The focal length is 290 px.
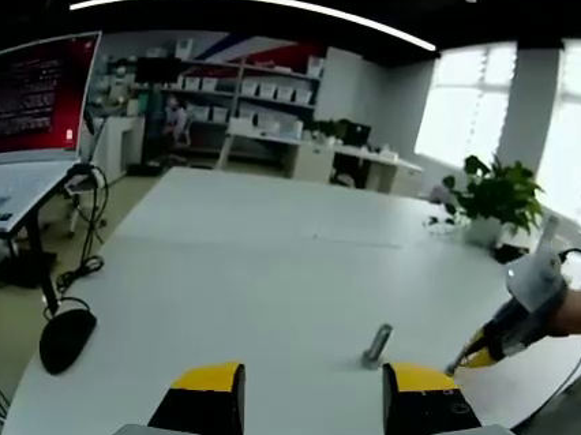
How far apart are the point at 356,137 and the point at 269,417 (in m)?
3.95

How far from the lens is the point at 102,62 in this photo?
4.44 meters

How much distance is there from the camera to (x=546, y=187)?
188.1 cm

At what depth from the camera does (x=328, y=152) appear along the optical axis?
3107 mm

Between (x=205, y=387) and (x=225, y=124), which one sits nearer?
(x=205, y=387)

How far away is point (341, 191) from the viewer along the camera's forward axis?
49.56 inches

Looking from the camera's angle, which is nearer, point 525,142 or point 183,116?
point 525,142

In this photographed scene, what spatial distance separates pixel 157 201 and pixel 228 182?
0.35 metres

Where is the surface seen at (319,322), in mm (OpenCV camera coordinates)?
(45, 164, 431)

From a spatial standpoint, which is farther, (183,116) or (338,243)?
(183,116)

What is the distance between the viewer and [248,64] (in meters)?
5.01

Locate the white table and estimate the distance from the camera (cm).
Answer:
[263,273], 54.2 cm

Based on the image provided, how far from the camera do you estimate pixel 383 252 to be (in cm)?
72.0

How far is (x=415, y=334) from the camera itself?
427mm

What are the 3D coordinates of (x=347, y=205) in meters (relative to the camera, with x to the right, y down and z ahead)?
(0.212, -0.047, 1.075)

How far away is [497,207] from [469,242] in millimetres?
175

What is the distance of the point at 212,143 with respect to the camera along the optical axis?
5.22 meters

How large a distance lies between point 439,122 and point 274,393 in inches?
173.11
